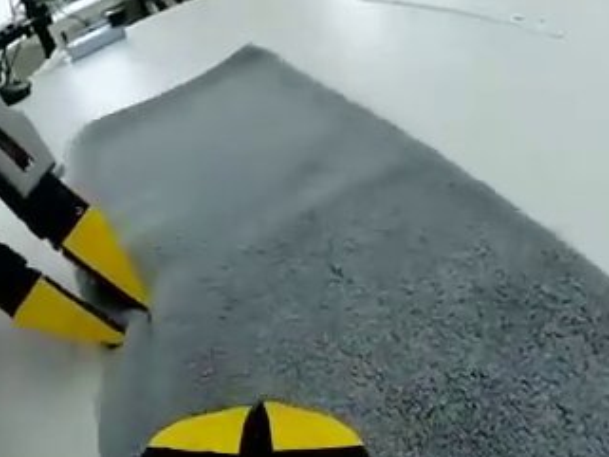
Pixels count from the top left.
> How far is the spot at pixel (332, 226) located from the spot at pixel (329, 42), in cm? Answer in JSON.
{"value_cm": 26.9}
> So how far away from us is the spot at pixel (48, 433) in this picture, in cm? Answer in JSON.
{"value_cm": 12.5}
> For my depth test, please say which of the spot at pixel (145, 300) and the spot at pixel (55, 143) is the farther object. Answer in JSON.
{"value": "spot at pixel (55, 143)"}
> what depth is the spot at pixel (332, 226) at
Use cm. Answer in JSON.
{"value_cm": 17.9}
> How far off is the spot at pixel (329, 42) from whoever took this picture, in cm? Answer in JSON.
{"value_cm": 37.4}
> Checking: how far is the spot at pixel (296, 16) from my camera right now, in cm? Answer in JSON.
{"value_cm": 47.2}
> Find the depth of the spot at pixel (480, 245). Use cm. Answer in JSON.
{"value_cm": 15.8}
